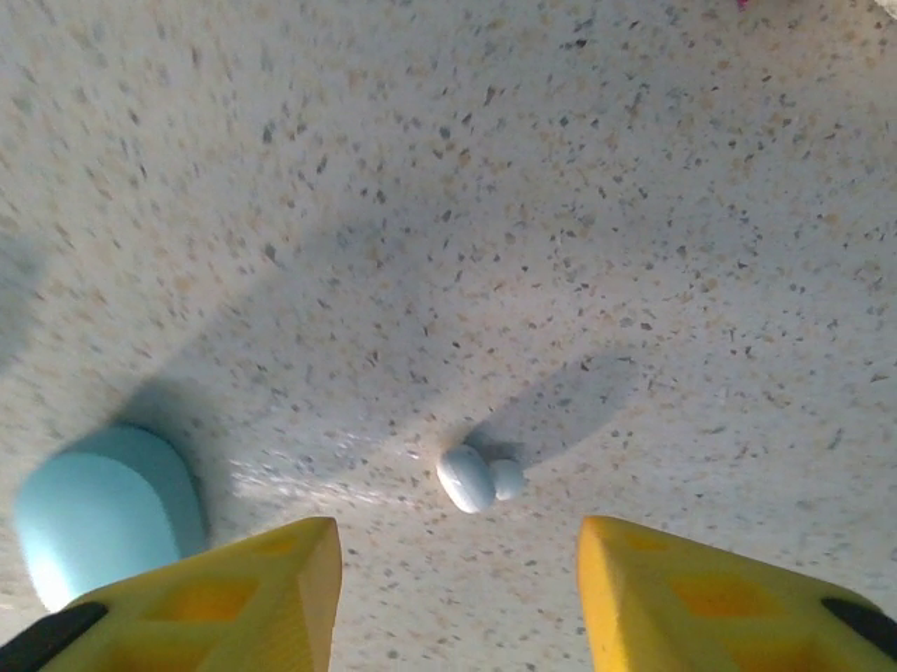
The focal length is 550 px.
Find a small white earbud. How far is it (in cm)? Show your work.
Position in the image: (474, 483)
Opposite edges: (446, 491), (510, 459)
Size in pixels = √((510 - 446)² + (491 - 459)²) = 72 px
Physical size ≈ 2.3 cm
Depth = focal length × physical size / size in pixels = 550 × 2.3 / 72 = 17.6 cm
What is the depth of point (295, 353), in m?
0.163
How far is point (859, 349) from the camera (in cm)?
17.5
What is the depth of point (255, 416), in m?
0.167
